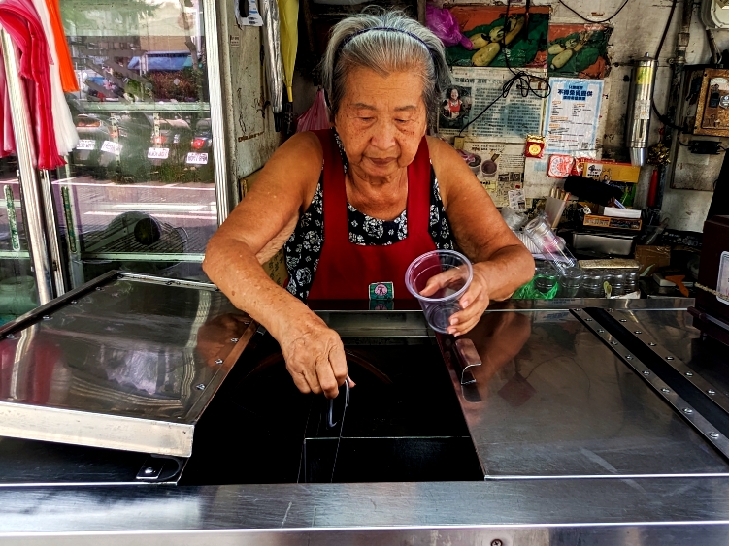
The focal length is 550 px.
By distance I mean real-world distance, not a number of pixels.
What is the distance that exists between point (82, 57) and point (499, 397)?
297cm

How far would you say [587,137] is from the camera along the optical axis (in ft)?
14.4

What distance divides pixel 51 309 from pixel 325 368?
623mm

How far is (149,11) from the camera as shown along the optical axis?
9.61ft

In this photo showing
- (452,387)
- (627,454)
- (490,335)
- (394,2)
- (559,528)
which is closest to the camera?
(559,528)

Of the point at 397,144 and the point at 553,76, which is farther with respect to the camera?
the point at 553,76

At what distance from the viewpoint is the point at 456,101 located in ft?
14.3

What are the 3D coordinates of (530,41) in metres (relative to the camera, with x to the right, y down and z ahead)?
(1.28, -1.79, 4.19)

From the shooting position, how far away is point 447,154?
1925 millimetres

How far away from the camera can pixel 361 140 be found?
1537 millimetres

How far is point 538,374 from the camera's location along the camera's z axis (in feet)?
3.68

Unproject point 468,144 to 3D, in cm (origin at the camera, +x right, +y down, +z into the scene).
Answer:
(85, -105, 448)

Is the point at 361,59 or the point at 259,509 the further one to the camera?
the point at 361,59

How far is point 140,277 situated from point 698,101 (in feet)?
13.6

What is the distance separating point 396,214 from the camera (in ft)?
6.16

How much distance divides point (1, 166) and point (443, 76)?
2487mm

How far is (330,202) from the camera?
72.4 inches

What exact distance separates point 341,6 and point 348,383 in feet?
12.1

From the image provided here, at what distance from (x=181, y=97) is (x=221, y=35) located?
17.2 inches

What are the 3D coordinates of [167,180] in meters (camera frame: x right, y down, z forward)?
(-1.11, -0.52, 3.17)

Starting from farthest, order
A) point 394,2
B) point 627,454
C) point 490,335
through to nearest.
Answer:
point 394,2 → point 490,335 → point 627,454

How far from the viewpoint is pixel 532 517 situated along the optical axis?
0.72 meters

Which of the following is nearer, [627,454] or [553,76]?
[627,454]
